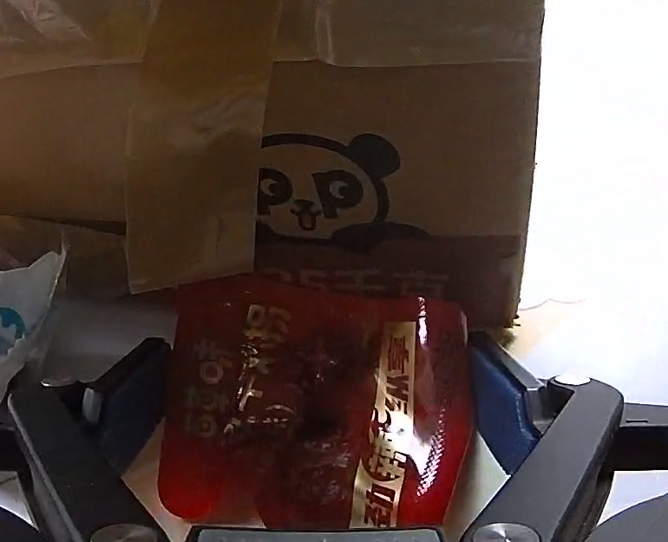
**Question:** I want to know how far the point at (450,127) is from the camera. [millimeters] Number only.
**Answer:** 137

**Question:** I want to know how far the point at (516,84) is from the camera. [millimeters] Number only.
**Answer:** 128

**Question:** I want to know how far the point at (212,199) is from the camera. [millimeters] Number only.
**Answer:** 135

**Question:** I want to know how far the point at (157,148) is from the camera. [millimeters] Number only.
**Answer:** 129

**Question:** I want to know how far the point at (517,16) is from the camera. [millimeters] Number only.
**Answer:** 117

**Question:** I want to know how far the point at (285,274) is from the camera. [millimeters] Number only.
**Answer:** 175

